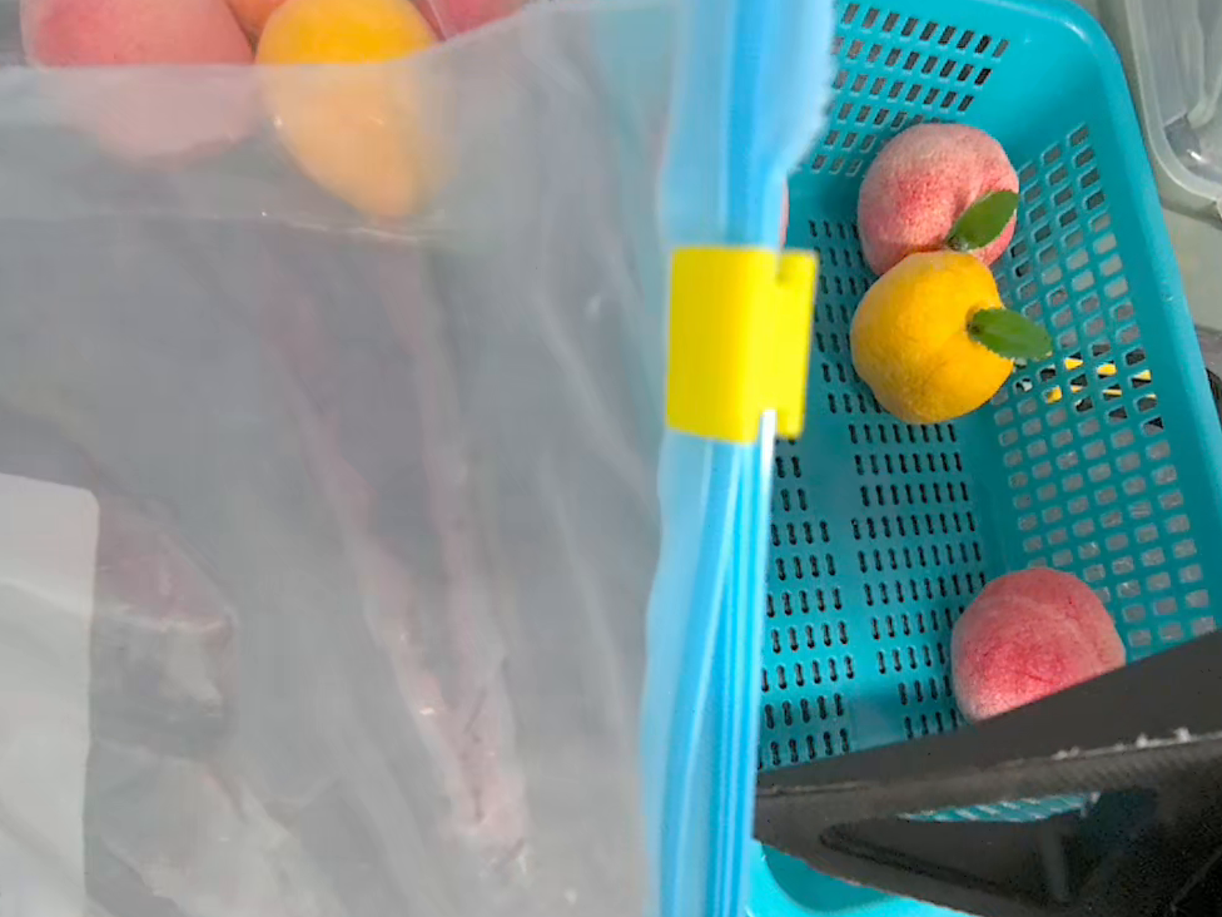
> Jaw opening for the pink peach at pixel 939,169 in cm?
5 centimetres
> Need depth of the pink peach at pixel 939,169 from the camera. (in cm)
39 centimetres
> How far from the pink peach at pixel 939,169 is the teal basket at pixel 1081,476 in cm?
15 centimetres
